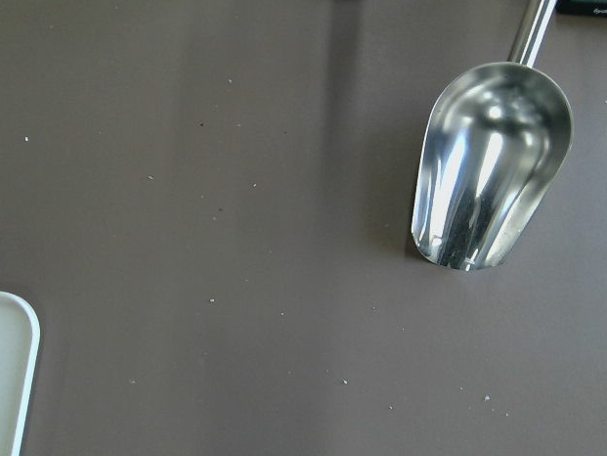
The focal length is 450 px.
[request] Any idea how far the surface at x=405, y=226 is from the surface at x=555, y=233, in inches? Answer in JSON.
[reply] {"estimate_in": 4.5}
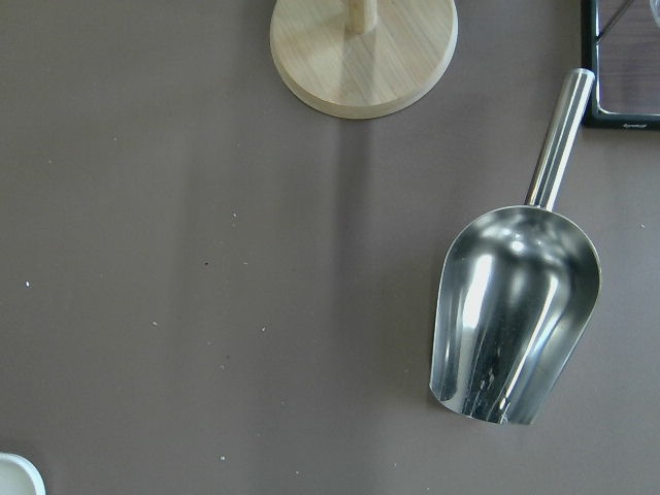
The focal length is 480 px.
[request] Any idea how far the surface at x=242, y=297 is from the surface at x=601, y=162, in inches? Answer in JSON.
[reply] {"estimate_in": 11.3}
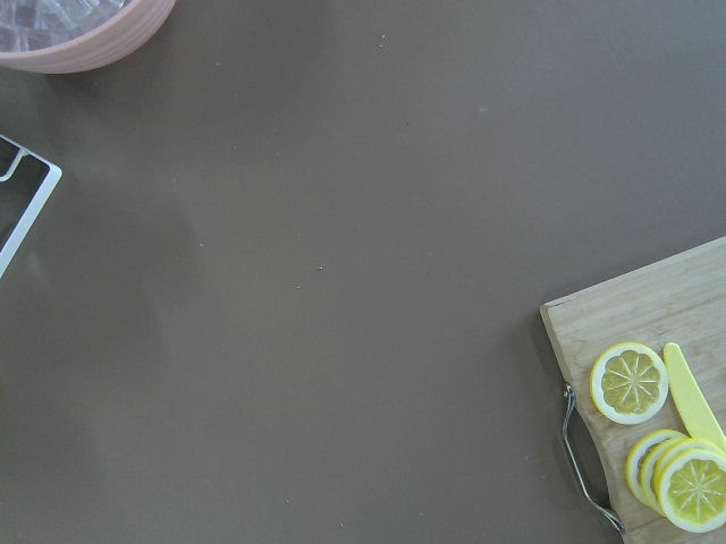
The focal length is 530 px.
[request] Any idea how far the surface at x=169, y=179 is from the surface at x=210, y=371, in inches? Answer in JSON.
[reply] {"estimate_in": 5.7}
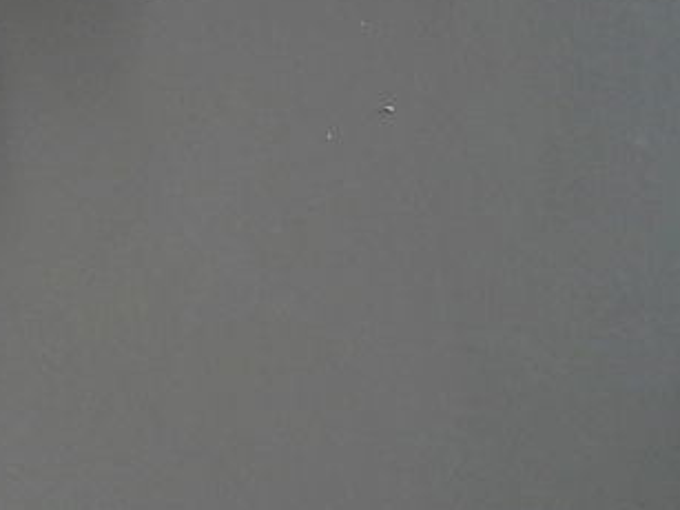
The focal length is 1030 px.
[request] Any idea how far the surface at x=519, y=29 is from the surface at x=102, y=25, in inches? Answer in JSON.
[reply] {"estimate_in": 5.5}
